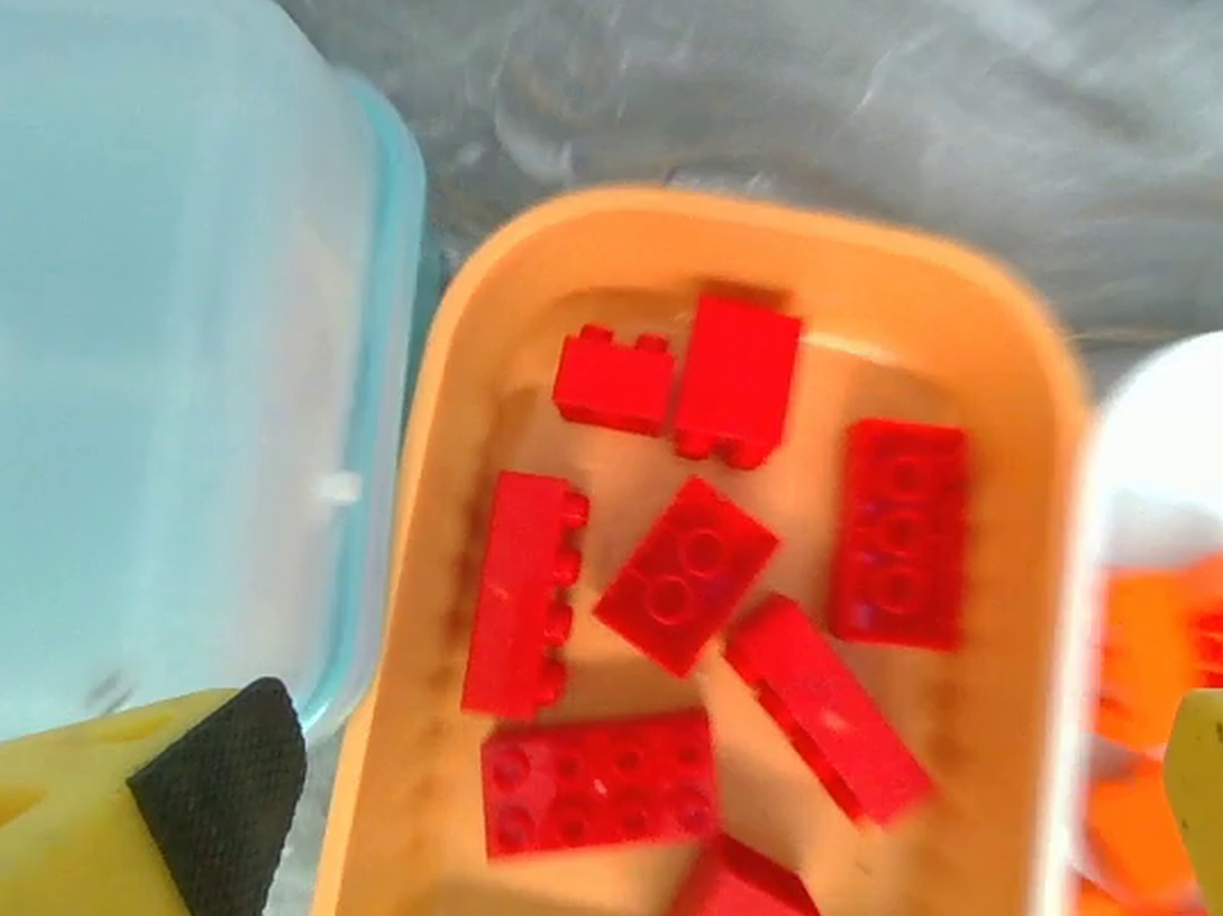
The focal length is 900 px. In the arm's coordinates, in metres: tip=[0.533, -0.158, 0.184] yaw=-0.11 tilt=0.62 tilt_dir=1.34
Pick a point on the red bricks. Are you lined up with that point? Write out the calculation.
Red bricks: at (691, 589)
Spot straight below the gripper: (676, 627)
Gap right in the image ≈ 0.004 m
Gap up in the image ≈ 0.010 m
Image right, in the arm's axes = (cos(yaw), sin(yaw)) = (cos(-0.11), sin(-0.11)) = (0.994, -0.110)
Image up, in the arm's axes = (-sin(yaw), cos(yaw)) = (0.110, 0.994)
Move = gap right × image right + gap up × image up = 0.004 × (0.994, -0.110) + 0.010 × (0.110, 0.994) = (0.005, 0.010) m
Target = tip + move = (0.533, -0.158) + (0.005, 0.010) = (0.538, -0.148) m
Length of the move = √(0.005² + 0.010²) = 0.011 m
Lined up (within 0.02 m)? 0.011 < 0.02, so yes
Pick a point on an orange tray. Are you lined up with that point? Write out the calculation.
Orange tray: at (998, 543)
Spot straight below the gripper: (676, 627)
Gap right in the image ≈ 0.088 m
Gap up in the image ≈ 0.023 m
Image right, in the arm's axes = (cos(yaw), sin(yaw)) = (cos(-0.11), sin(-0.11)) = (0.994, -0.110)
Image up, in the arm's axes = (-sin(yaw), cos(yaw)) = (0.110, 0.994)
Move = gap right × image right + gap up × image up = 0.088 × (0.994, -0.110) + 0.023 × (0.110, 0.994) = (0.090, 0.013) m
Target = tip + move = (0.533, -0.158) + (0.090, 0.013) = (0.623, -0.145) m
Length of the move = √(0.090² + 0.013²) = 0.091 m
Lined up (within 0.02 m)? 0.091 ≥ 0.02, so no
